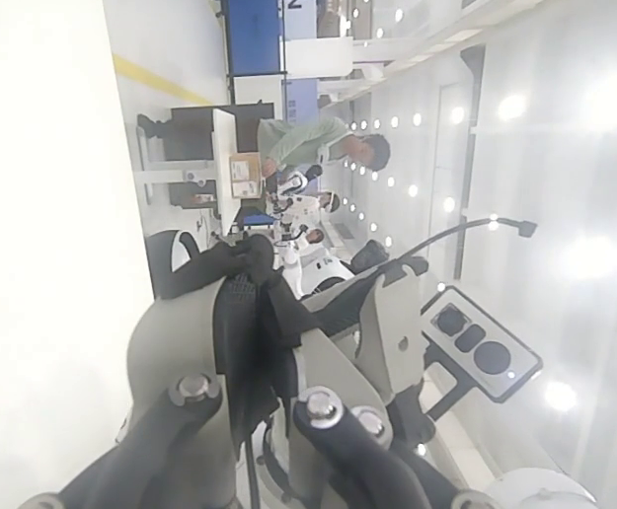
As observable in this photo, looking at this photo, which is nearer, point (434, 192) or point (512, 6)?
point (512, 6)

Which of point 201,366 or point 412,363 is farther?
point 412,363

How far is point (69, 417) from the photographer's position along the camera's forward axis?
419mm

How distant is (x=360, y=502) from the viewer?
0.07 metres

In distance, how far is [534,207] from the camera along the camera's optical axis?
497.8 cm

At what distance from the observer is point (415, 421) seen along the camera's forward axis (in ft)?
0.53

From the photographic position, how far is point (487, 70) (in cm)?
577.4

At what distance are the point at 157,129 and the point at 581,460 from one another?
15.517ft

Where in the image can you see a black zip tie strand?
(257, 508)

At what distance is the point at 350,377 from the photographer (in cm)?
10.6

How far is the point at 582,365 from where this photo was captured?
432.1 cm

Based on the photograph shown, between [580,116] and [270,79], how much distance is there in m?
3.74

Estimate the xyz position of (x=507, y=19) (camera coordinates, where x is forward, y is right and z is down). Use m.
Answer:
(5.590, 2.242, -2.649)

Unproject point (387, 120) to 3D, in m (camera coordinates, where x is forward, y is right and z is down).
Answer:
(7.287, 1.181, -2.033)

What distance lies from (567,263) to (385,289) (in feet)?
16.54

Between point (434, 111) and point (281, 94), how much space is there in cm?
222.9

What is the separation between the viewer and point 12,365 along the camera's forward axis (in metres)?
0.34
